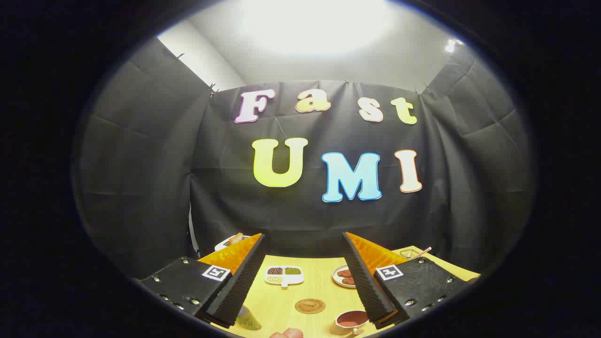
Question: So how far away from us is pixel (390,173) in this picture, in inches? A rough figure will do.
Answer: 31 inches

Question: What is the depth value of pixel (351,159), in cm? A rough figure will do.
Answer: 82 centimetres

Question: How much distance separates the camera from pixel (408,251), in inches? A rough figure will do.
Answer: 23 inches

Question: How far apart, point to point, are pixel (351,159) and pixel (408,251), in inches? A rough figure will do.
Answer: 27 inches

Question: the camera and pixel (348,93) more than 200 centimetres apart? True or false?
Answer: False

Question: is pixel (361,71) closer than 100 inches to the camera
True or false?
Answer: True

